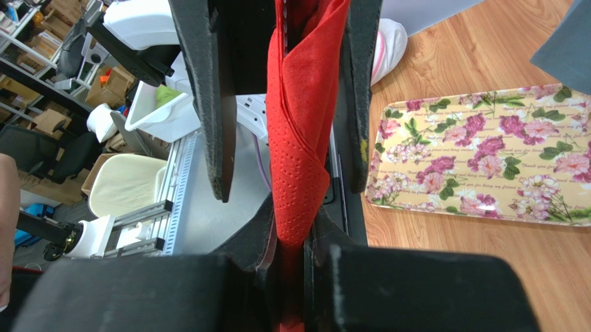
Q1. What lateral correction lines the TCP up with the roll near (302, 145)? Reply in plain English.
A1. Estimate: 0.3 cm right.

Q2. How far away from the viewer does the roll near (302, 145) sit? Reply in plain English.
A2. The camera is 7.7 cm from the roll near (302, 145).

